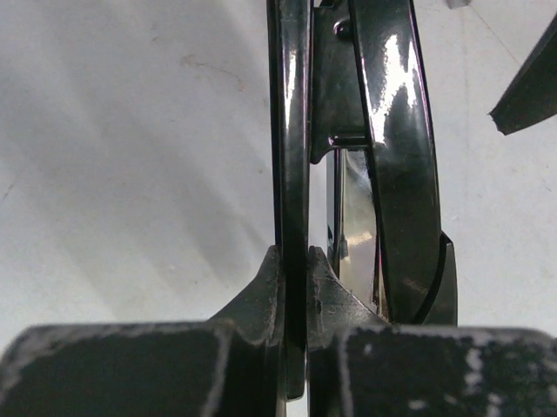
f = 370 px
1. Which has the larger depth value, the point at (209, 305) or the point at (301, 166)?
The point at (209, 305).
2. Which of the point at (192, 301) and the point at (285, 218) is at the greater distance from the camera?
The point at (192, 301).
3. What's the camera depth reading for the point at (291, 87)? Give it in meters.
0.098 m.
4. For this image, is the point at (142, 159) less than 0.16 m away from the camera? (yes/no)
No.
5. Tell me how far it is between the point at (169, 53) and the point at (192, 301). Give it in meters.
0.146 m.
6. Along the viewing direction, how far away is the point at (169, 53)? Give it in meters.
0.226 m.
